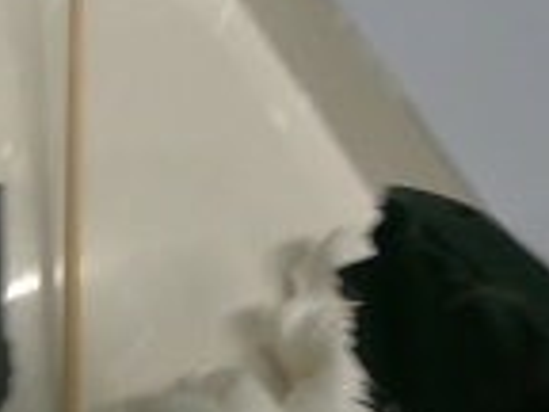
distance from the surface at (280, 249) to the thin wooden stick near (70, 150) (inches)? 1.9 in
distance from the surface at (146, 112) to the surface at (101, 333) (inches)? 2.3 in
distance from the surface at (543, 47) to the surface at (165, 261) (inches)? 8.2 in
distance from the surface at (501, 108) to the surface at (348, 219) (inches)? 3.9 in
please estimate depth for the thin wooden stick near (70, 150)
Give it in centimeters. 15.9 cm
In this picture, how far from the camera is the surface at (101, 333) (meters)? 0.140 m
